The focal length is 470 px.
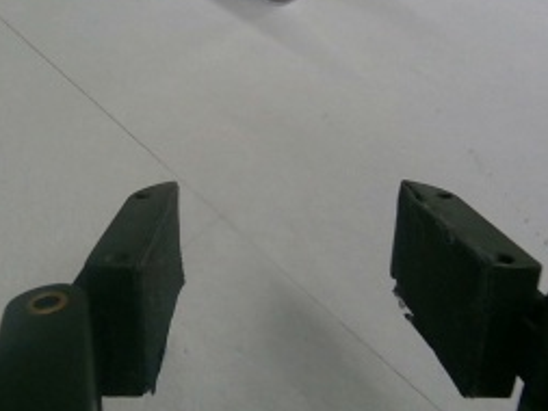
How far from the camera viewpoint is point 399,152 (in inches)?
6.99

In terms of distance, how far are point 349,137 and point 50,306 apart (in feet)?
0.44

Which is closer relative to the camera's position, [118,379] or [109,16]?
[118,379]

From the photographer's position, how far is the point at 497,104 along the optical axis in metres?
0.20

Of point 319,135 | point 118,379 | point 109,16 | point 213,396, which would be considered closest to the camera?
point 118,379

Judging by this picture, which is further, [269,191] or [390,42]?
[390,42]

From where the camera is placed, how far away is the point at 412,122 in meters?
0.19

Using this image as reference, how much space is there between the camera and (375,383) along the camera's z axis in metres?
0.13

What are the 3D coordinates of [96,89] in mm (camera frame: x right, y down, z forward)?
(-70, -46, 181)

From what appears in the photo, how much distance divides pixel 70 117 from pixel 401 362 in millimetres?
141

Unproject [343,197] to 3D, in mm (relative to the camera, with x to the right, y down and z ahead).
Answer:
(24, -3, 164)

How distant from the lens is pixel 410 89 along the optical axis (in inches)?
7.72

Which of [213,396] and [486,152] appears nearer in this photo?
[213,396]

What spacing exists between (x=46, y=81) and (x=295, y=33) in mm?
108

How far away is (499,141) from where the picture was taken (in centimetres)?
18.6

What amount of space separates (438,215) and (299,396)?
0.224ft

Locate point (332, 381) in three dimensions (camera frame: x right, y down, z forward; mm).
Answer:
(16, 48, 131)

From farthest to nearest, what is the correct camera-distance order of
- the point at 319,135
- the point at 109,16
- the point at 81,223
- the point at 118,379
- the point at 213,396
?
1. the point at 109,16
2. the point at 319,135
3. the point at 81,223
4. the point at 213,396
5. the point at 118,379

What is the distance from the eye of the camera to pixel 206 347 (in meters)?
0.13

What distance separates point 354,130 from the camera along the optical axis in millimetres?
181

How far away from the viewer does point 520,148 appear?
0.606 ft

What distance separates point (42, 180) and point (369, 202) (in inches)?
4.43

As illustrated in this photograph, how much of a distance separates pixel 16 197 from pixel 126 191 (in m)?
0.04
